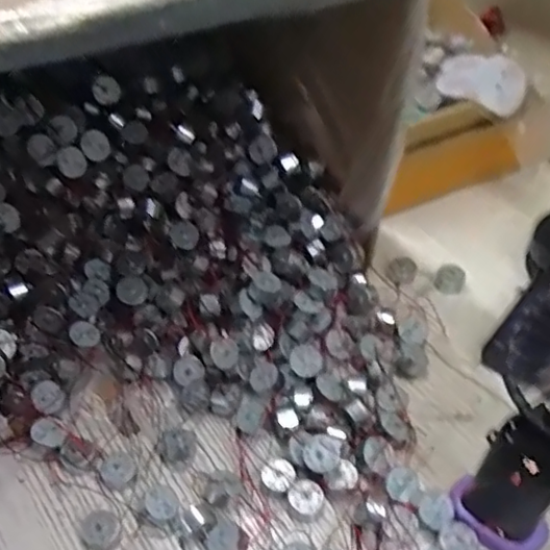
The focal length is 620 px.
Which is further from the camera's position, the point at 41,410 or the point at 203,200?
the point at 203,200

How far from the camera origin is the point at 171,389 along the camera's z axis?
456mm

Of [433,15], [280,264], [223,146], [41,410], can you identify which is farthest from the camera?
[433,15]

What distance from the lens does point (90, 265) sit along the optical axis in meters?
0.515

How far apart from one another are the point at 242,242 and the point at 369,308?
116 millimetres

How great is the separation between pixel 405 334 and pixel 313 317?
7.3 centimetres

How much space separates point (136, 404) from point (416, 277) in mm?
265

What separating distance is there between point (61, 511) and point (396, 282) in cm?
32.9

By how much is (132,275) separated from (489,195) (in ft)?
1.158

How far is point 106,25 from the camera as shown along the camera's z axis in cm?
30.6

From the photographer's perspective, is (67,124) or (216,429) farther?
(67,124)

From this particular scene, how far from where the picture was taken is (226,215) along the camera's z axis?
51.5 cm

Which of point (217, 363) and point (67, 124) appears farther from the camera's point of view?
point (67, 124)

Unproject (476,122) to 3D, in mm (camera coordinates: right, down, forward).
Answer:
(175, -128, 593)

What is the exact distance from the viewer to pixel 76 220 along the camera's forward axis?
52.6 cm

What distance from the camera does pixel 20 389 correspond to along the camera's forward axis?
42.8cm

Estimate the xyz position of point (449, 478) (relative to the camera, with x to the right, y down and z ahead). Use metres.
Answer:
(0.114, 0.134, 0.398)

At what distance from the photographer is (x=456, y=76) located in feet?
1.963

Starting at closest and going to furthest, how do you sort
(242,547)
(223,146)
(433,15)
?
(242,547)
(223,146)
(433,15)

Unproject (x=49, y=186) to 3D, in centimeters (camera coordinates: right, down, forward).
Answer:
(-18.5, -6.9, 51.9)

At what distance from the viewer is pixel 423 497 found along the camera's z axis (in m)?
0.382

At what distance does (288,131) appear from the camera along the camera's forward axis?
0.573 m
